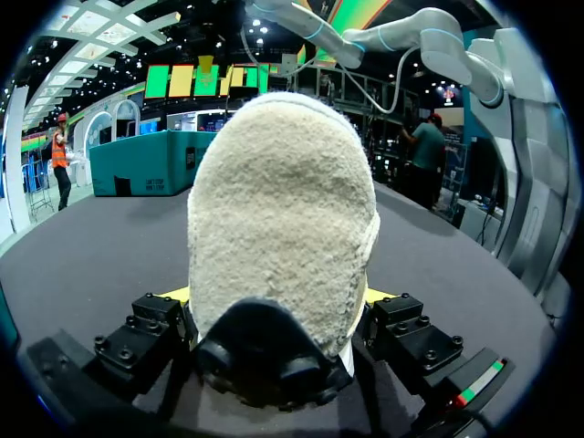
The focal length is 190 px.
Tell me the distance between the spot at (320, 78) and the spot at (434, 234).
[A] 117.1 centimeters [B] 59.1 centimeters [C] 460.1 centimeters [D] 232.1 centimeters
D
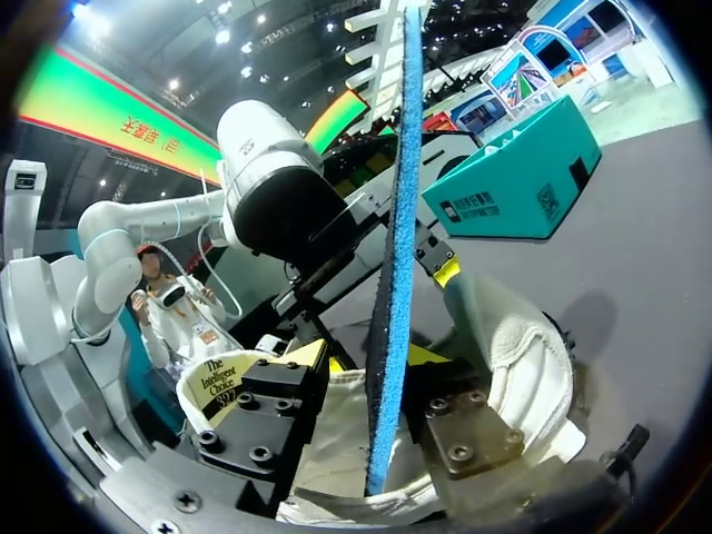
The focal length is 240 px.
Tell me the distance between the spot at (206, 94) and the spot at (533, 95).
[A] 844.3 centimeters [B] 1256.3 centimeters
A
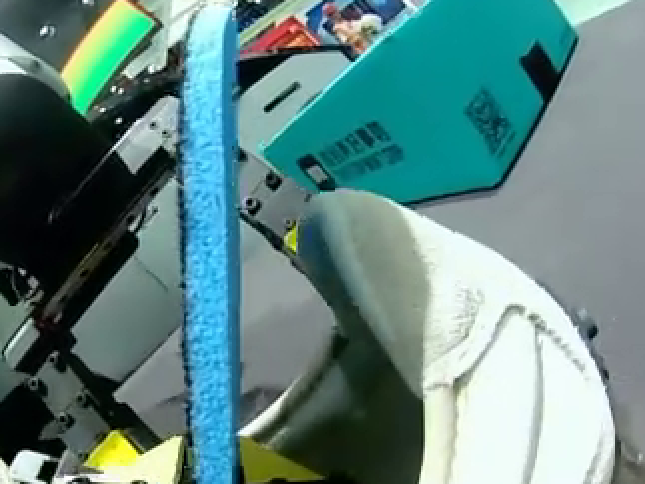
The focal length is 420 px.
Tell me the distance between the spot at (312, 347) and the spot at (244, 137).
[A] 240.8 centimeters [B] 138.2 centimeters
A
